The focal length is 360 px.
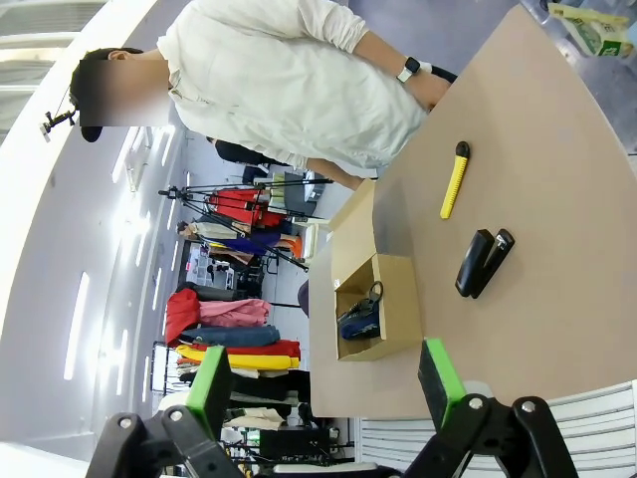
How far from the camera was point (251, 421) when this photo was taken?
207.9 centimetres

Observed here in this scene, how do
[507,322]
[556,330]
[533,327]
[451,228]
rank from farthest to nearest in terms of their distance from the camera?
[451,228], [507,322], [533,327], [556,330]

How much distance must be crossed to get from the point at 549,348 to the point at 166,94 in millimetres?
895

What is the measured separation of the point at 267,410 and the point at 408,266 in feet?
5.878

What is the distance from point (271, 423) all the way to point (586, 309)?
2.138 metres

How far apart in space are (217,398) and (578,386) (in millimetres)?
423

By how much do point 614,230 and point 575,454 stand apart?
0.367 m

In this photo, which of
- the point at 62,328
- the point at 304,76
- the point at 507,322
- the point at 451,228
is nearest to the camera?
the point at 507,322

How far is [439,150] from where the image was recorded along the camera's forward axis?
2.233 feet

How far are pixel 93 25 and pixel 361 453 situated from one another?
3.794 m

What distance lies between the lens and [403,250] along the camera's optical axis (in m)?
0.783

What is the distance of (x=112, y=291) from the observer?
4.240 m

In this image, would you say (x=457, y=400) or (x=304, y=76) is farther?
(x=304, y=76)

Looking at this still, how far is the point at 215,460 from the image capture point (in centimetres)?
8.2

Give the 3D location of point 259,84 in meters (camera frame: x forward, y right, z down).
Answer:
(0.737, -0.133, -0.357)

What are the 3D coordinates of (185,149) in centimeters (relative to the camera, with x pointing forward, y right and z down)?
(564.9, -224.9, -160.8)

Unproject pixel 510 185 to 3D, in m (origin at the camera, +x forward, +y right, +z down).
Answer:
(0.493, 0.291, -0.091)

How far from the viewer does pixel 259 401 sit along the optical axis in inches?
81.53

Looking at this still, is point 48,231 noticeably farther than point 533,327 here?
Yes

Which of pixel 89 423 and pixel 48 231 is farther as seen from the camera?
pixel 89 423

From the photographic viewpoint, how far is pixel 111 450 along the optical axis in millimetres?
78

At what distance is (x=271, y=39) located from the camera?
0.682m

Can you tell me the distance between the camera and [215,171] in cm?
571.7
